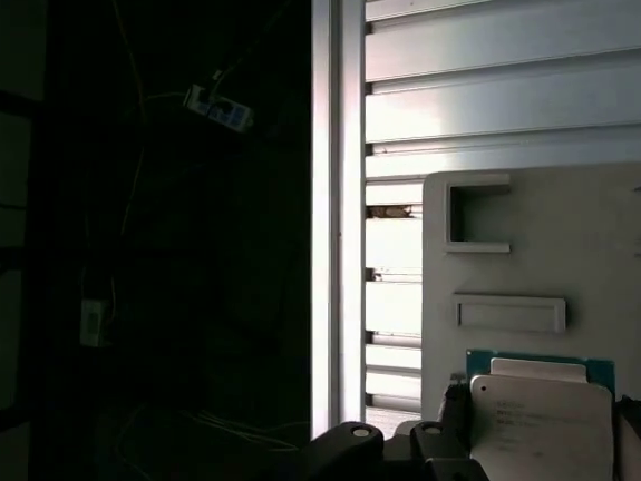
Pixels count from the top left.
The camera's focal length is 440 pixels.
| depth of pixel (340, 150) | 25.9 cm |
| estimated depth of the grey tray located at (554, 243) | 19.6 cm |
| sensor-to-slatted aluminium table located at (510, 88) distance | 22.8 cm |
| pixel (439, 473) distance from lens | 8.4 cm |
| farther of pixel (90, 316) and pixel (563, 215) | Pixel (90, 316) |
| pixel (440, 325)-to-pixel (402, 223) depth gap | 5.6 cm |
